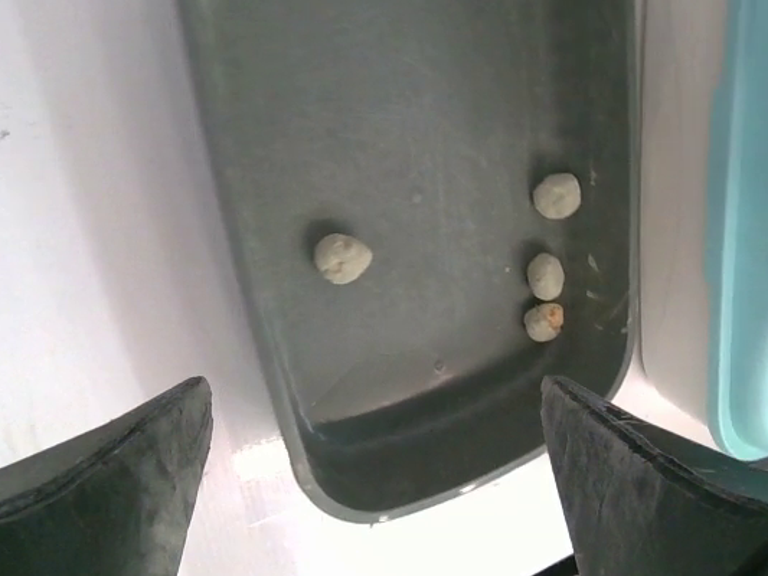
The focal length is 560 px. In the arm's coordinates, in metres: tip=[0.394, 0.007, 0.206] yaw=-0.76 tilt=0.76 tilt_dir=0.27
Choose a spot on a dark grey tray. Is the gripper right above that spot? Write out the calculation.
Dark grey tray: pixel (394, 111)
Going straight down, the gripper lands at: (256, 300)
Gap right in the picture: about 0.102 m
Gap up in the picture: about 0.094 m
Picture right, in the arm's axes = (cos(yaw), sin(yaw)) = (cos(-0.76), sin(-0.76)) = (0.725, -0.689)
Picture up, in the arm's axes = (-sin(yaw), cos(yaw)) = (0.689, 0.725)
Move = gap right * picture right + gap up * picture up = 0.102 * (0.725, -0.689) + 0.094 * (0.689, 0.725) = (0.139, -0.002) m
Goal = tip + move = (0.394, 0.007) + (0.139, -0.002) = (0.533, 0.005) m
Length of the move = sqrt(0.139^2 + (-0.002)^2) = 0.139 m
Lined up (within 0.02 m)? 0.139 >= 0.02, so no
